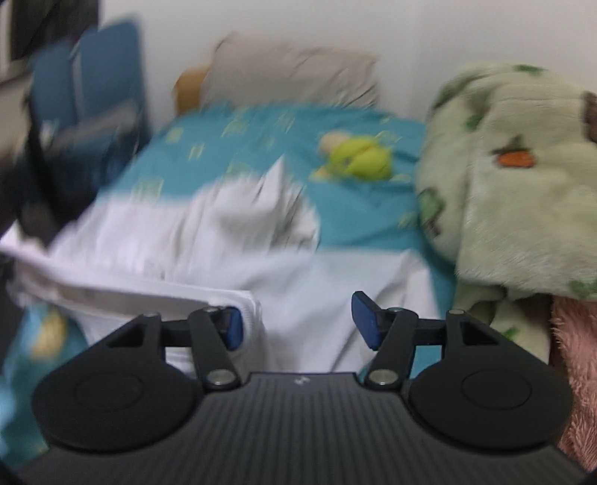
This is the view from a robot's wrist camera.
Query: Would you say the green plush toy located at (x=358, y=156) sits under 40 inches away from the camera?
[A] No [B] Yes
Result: B
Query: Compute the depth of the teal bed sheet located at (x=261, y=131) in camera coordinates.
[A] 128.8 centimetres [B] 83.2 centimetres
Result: B
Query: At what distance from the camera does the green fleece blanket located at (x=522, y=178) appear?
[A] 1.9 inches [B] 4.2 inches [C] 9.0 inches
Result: C
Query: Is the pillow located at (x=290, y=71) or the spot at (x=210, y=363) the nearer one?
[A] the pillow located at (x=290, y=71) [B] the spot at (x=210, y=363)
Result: B
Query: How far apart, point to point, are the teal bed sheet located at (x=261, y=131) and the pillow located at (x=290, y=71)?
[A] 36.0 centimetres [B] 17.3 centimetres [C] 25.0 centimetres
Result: A
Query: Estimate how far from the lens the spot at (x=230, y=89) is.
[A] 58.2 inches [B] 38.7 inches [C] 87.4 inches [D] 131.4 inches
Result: B
